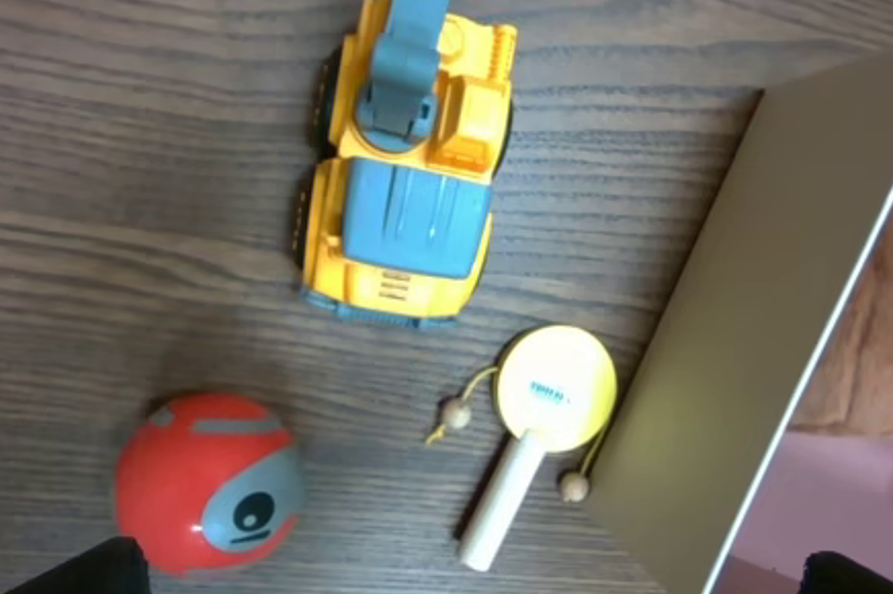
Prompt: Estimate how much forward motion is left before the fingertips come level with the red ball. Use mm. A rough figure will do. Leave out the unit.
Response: 83

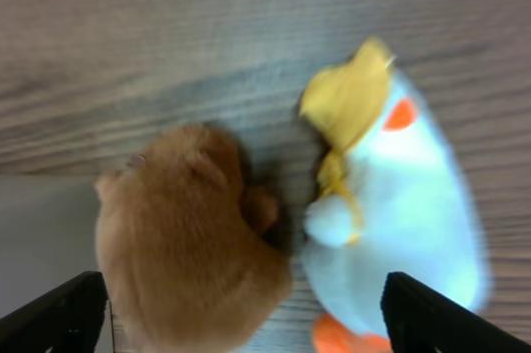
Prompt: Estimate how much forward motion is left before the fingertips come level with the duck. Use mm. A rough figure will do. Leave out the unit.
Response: 40

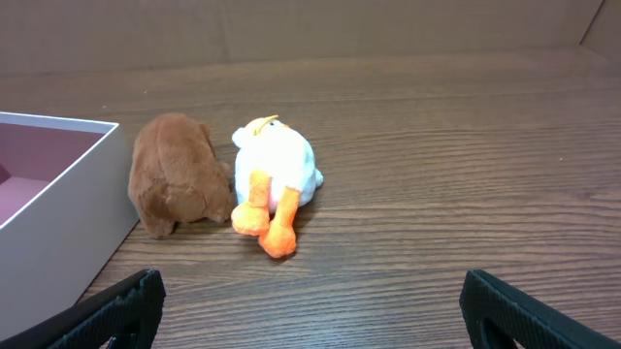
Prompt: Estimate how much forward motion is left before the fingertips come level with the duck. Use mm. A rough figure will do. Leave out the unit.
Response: 167

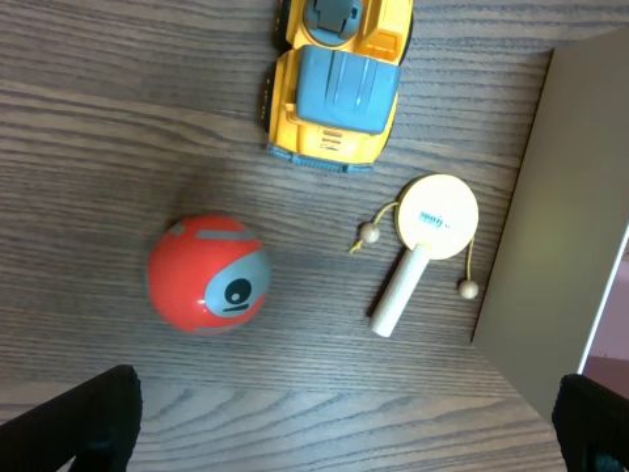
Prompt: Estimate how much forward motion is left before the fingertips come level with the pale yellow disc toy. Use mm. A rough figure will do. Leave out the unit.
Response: 158

